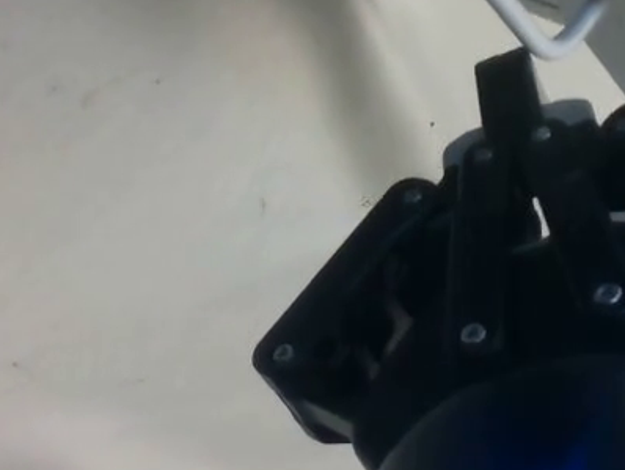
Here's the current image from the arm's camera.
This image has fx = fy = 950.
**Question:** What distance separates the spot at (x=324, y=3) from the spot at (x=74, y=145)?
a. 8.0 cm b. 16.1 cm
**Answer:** b.

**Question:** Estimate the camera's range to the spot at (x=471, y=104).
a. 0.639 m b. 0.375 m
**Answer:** a.

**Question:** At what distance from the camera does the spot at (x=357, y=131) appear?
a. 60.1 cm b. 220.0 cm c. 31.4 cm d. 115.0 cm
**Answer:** a.

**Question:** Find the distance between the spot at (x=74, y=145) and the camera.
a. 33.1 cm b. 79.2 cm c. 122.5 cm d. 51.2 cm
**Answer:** d.

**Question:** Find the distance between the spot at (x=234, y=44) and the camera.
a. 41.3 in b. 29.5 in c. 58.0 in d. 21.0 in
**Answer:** d.

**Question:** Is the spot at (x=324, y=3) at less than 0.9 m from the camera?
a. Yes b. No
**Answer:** a.

